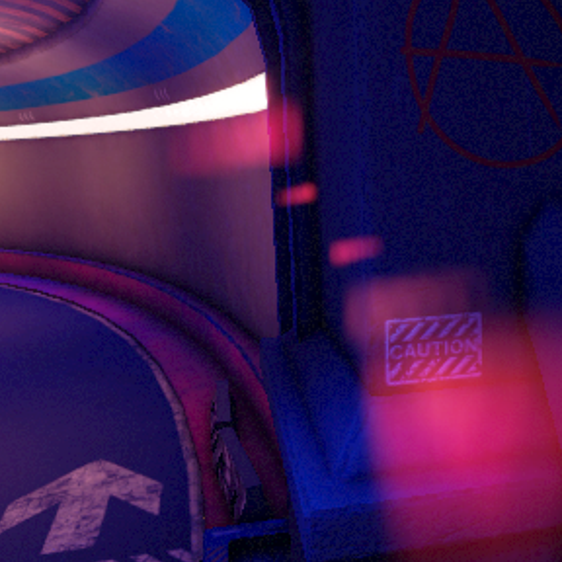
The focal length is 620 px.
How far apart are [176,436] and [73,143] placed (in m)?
20.8

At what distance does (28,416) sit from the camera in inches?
694

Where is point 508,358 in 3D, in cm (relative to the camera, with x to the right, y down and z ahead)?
(210, 68, 569)

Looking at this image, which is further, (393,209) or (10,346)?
(10,346)

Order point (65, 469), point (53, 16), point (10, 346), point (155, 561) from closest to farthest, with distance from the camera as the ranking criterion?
1. point (155, 561)
2. point (65, 469)
3. point (53, 16)
4. point (10, 346)

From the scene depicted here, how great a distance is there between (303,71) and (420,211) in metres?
3.02

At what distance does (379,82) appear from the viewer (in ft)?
16.5

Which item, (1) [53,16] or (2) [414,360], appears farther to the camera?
(1) [53,16]

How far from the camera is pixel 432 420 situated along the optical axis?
554cm

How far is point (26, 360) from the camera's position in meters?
22.2

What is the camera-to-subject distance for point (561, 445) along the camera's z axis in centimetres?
516

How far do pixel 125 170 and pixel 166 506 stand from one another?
18.6 meters

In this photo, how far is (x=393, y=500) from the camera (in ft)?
16.6

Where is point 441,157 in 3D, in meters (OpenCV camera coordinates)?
(1.40, -1.08, 5.22)

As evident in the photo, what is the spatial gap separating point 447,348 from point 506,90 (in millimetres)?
2331

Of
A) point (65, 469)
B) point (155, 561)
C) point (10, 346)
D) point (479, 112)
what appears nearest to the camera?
point (479, 112)

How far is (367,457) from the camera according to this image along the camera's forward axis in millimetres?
5359

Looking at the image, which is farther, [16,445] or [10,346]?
[10,346]

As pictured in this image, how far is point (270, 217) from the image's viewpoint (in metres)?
15.0

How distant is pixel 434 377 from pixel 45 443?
42.0 feet

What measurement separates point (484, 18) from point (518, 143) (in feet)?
3.65

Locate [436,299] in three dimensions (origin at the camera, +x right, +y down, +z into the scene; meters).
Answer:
(1.39, 0.14, 5.49)

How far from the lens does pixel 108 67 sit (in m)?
24.5
